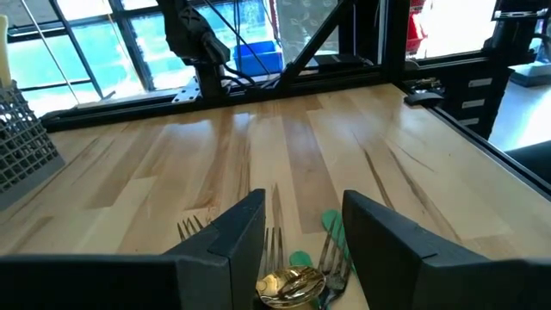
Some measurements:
fingertips to the gold spoon bowl at pixel (291,284), forward component along the gripper's pointing direction only in centimeters?
The gold spoon bowl at pixel (291,284): 5.9 cm.
Looking through the gripper camera, what's the vertical distance between the gripper's aim line and the gold spoon bowl at pixel (291,284) in centimeters?
Around 9.8 cm down, I think.
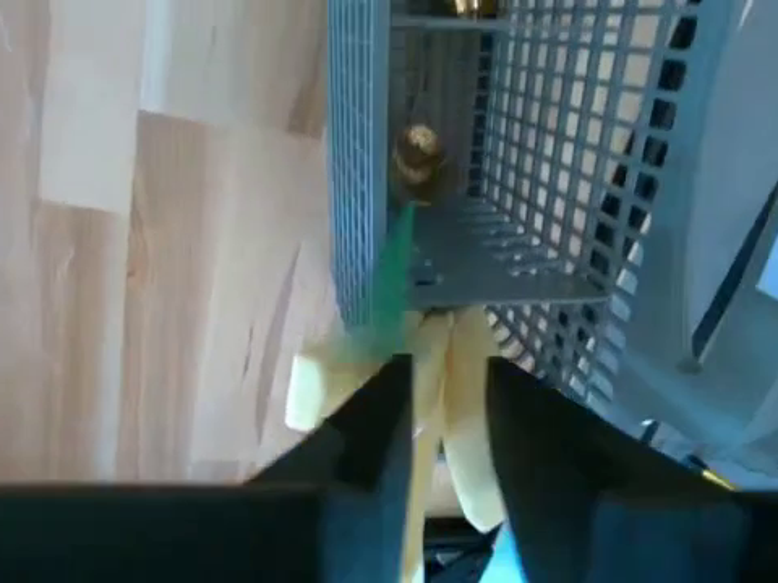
fingertips to the gold spoon at pixel (417,154), forward component along the gripper's pointing direction only in centimeters?
The gold spoon at pixel (417,154): 19.4 cm.
Looking through the gripper camera, what's the vertical distance between the gripper's aim line and the gold spoon at pixel (417,154) in centimeters?
Around 2.3 cm up, I think.
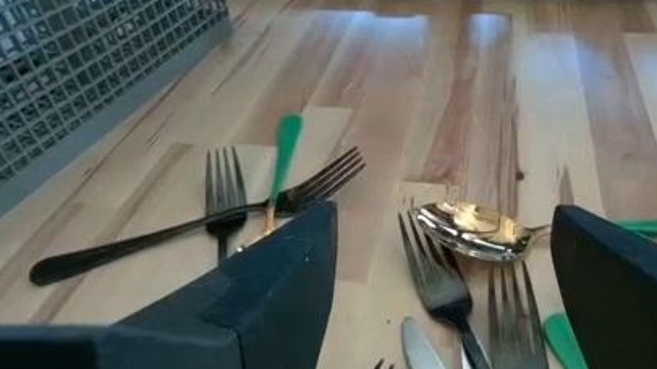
fingertips to the basket at pixel (21,57), forward component along the gripper's pointing direction only in centimeters?
The basket at pixel (21,57): 24.3 cm.
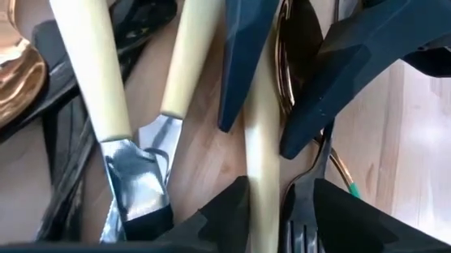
fingertips to the fork stem at pixel (307,202), forward component along the gripper's pointing direction only in centimeters?
The fork stem at pixel (307,202): 0.7 cm.
